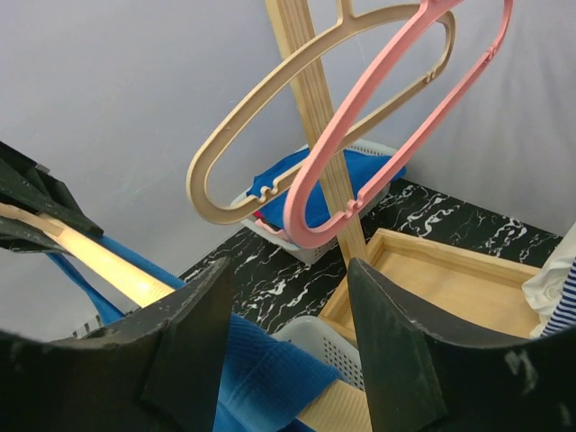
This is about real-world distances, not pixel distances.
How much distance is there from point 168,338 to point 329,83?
864 millimetres

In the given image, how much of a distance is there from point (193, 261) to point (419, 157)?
23.29 inches

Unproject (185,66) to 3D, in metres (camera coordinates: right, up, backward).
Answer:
(-0.225, 0.328, -0.747)

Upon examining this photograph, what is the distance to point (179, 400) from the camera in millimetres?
81

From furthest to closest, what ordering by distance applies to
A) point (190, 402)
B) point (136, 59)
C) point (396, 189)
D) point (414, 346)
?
point (396, 189), point (136, 59), point (190, 402), point (414, 346)

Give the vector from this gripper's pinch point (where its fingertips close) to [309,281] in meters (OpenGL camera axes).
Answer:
(0.038, -0.107, -0.578)

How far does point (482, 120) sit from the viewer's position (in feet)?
1.985

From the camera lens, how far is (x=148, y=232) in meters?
0.842

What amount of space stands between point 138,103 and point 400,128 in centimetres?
55.7

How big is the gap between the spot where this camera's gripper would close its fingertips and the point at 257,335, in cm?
3.1

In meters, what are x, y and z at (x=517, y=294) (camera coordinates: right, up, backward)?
(0.368, -0.122, -0.566)

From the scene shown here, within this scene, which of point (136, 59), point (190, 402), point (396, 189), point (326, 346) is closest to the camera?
point (190, 402)

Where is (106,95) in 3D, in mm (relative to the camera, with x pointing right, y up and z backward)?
(-360, 242, -681)

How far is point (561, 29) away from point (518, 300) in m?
0.389

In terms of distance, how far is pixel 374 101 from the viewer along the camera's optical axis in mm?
773

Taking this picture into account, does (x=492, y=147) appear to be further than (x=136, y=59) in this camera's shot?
No

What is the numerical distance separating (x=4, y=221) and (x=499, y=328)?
61.8 centimetres

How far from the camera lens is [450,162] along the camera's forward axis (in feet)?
2.373

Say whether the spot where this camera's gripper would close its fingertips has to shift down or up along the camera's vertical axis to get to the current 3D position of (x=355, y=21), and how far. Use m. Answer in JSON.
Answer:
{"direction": "up", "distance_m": 0.206}

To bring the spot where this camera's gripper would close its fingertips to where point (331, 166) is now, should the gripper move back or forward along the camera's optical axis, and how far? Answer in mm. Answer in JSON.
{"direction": "forward", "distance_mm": 328}

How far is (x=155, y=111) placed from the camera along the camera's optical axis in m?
0.745

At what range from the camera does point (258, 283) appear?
0.765 m

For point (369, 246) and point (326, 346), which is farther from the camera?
point (369, 246)

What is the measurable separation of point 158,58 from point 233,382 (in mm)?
735

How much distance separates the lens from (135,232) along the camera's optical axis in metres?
0.822

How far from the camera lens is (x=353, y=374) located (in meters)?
0.493

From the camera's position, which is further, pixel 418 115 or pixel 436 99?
pixel 418 115
